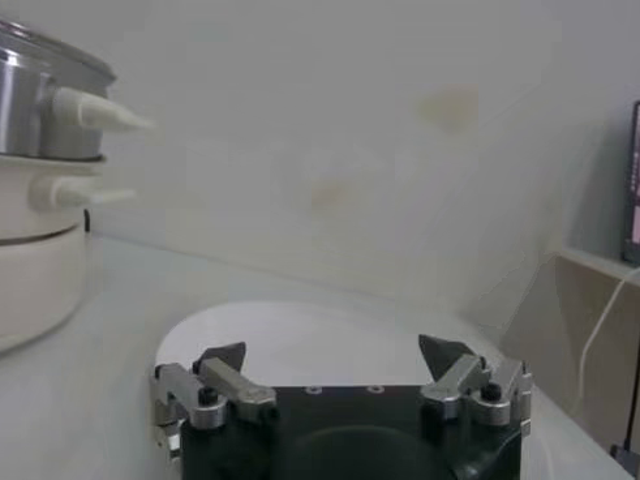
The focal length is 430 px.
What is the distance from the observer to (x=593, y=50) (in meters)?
0.702

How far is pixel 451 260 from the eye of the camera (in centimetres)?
73.1

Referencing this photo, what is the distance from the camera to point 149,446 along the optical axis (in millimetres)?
263

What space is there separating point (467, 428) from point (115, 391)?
0.263m

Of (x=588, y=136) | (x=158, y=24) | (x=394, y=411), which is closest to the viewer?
(x=394, y=411)

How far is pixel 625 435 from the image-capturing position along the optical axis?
0.514m

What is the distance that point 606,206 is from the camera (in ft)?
2.437

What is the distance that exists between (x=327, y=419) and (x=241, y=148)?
0.585 metres

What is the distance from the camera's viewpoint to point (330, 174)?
2.278ft

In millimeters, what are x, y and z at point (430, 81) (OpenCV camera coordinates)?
(176, -251, 687)

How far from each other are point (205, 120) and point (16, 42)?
16.24 inches

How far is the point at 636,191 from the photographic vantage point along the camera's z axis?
658mm

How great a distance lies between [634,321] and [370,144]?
43.3cm

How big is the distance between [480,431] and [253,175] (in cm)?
58.9

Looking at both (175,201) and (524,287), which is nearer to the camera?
(175,201)

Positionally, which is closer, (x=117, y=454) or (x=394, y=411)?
(x=394, y=411)

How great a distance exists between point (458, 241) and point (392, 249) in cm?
11.3

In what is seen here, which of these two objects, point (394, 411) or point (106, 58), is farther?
point (106, 58)

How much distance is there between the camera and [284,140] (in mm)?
681

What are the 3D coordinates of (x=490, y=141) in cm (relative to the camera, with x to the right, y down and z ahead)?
(28.0, -16.1, 70.9)

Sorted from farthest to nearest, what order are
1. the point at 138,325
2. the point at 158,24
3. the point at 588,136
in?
the point at 588,136, the point at 158,24, the point at 138,325

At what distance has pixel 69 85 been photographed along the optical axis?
30.1 cm

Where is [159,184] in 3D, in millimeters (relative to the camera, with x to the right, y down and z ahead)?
(-253, -87, 674)
